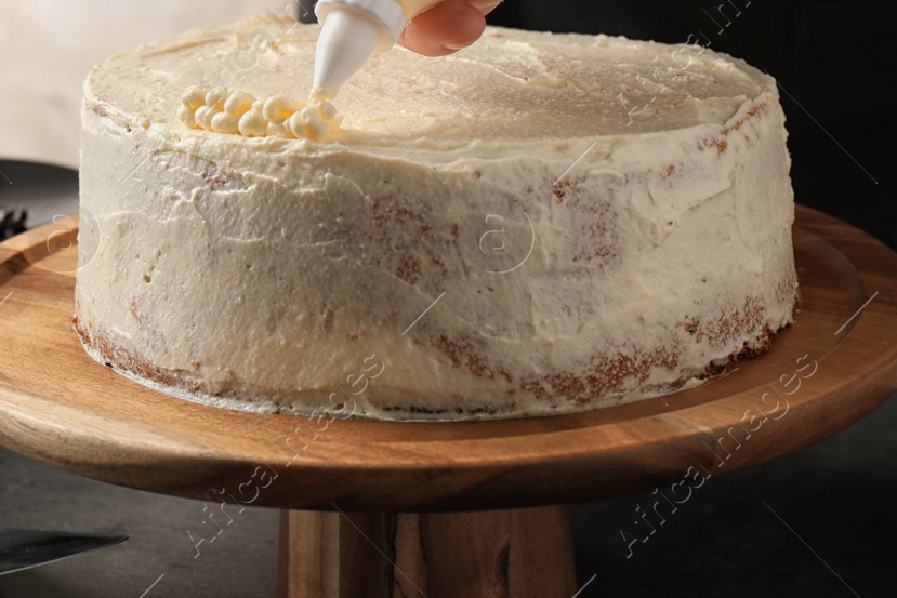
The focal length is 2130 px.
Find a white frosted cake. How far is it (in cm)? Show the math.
Position in the image: (434, 225)
Endpoints: (81, 235), (788, 220)
Size in the image = √((788 − 81)² + (235 − 220)²) = 707 px
True size ≈ 21.7 cm
Depth = focal length × true size / size in the image = 2130 × 21.7 / 707 = 65.4 cm
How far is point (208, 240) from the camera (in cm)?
65.8
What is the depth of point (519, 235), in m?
0.639
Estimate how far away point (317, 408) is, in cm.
64.0
